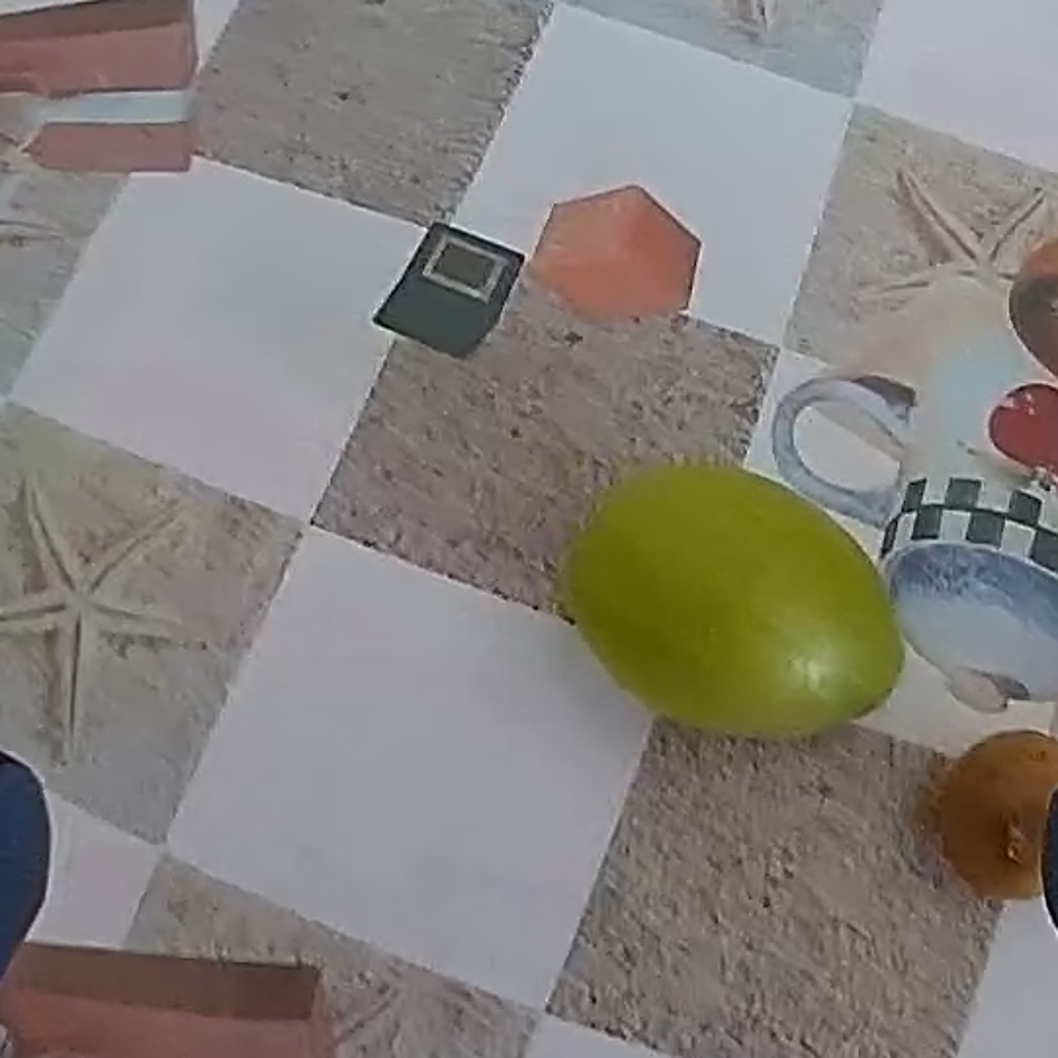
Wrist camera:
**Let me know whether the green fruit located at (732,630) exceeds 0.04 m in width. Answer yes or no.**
yes

